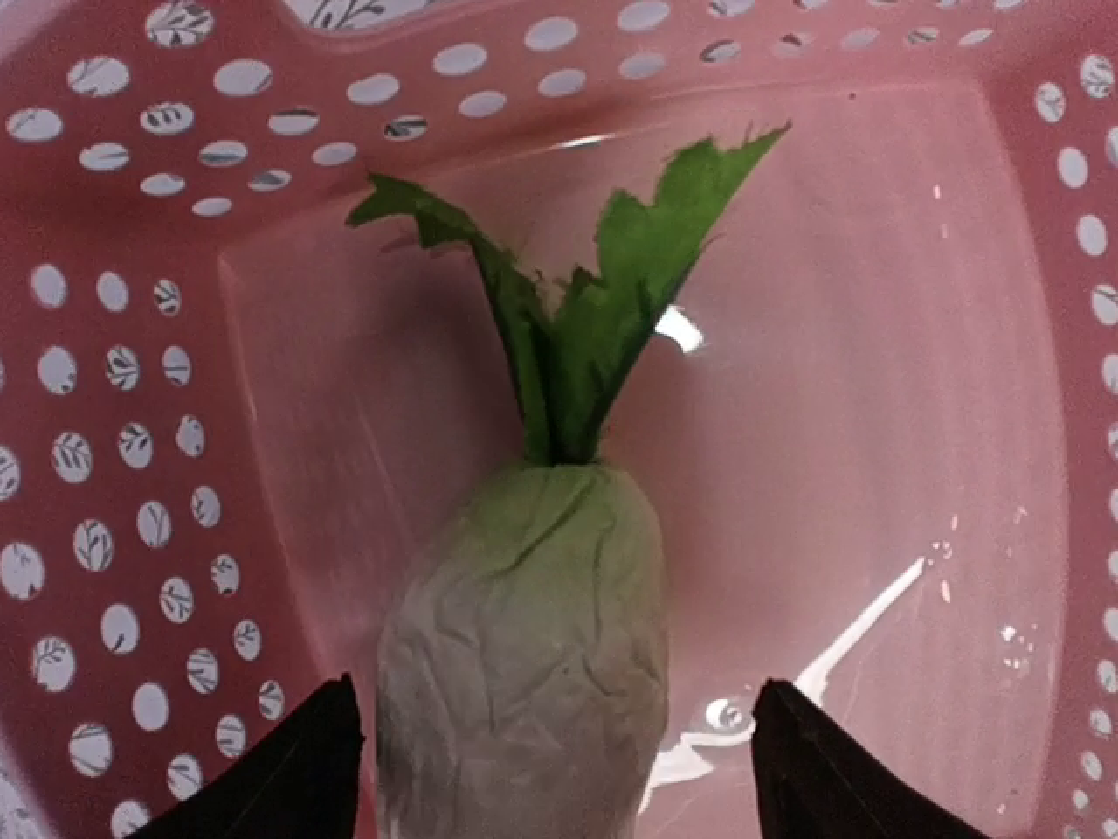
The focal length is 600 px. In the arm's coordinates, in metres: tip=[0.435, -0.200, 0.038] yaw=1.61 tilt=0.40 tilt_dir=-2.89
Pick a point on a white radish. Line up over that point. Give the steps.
White radish: pixel (526, 649)
Spot straight below the gripper: (556, 713)
Offset right in the image ~ -0.002 m
Offset up in the image ~ 0.019 m
Image right, in the arm's axes = (cos(yaw), sin(yaw)) = (cos(1.61), sin(1.61)) = (-0.039, 0.999)
Image up, in the arm's axes = (-sin(yaw), cos(yaw)) = (-0.999, -0.039)
Move = offset right * image right + offset up * image up = -0.002 * (-0.039, 0.999) + 0.019 * (-0.999, -0.039) = (-0.019, -0.003) m
Goal = tip + move = (0.435, -0.200) + (-0.019, -0.003) = (0.416, -0.203) m
Length of the move = sqrt((-0.019)**2 + (-0.003)**2) = 0.019 m
Lined up before the move (within 0.02 m)? 0.019 < 0.02, so yes
